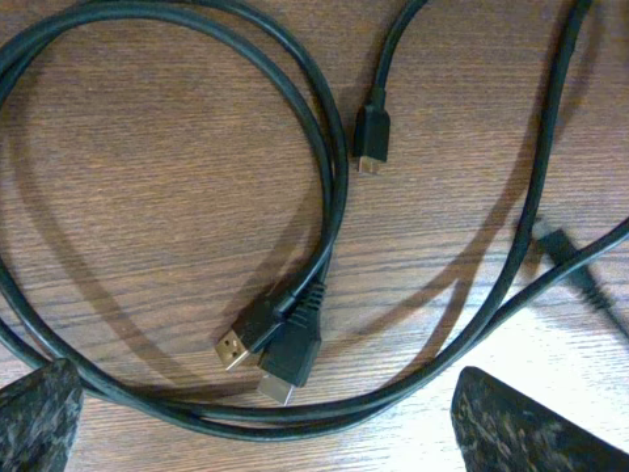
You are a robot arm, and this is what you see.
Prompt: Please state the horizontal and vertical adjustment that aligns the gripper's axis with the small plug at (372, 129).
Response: 4.0 cm right, 3.5 cm up

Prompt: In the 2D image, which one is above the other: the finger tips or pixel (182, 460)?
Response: the finger tips

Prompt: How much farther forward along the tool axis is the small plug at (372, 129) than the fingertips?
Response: ~10.6 cm

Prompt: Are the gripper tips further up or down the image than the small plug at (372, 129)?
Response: down

